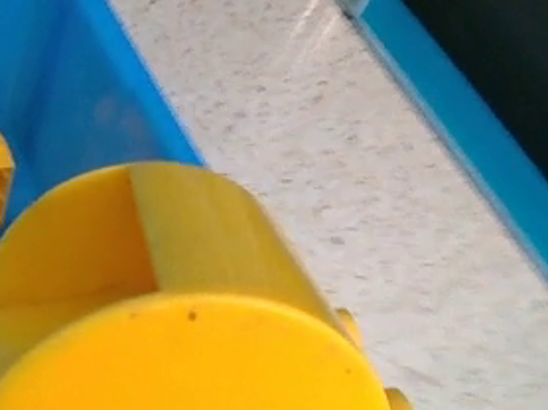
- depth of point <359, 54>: 50.7 cm
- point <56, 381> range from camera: 6.2 cm
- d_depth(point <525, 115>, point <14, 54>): 20.2 cm
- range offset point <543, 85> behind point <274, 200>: 9.9 cm
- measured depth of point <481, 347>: 40.4 cm
